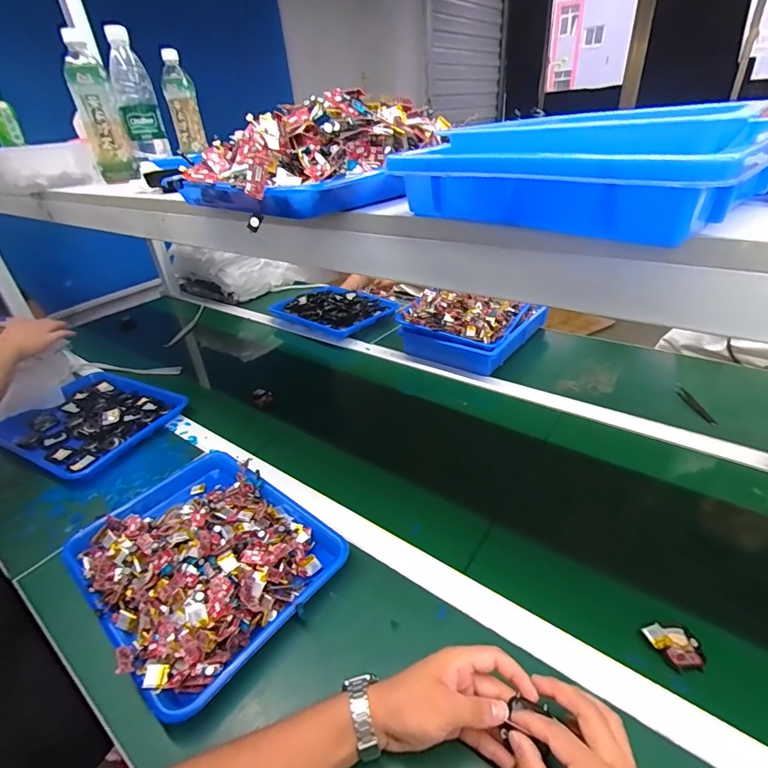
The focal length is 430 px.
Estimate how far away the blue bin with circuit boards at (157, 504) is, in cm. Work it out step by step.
Opposite edges: (151, 712), (337, 532)
Actual span ≈ 34.3 cm
Span in the image = √((337 − 151)² + (712 − 532)²) = 259 px
Depth = focal length × actual span / span in the image = 430 × 34.3 / 259 = 56.9 cm
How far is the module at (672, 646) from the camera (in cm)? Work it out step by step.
Opposite edges: (653, 622), (702, 670)
Actual span ≈ 7.0 cm
Span in the image = √((702 − 653)² + (670 − 622)²) = 69 px
Depth = focal length × actual span / span in the image = 430 × 7.0 / 69 = 43.6 cm
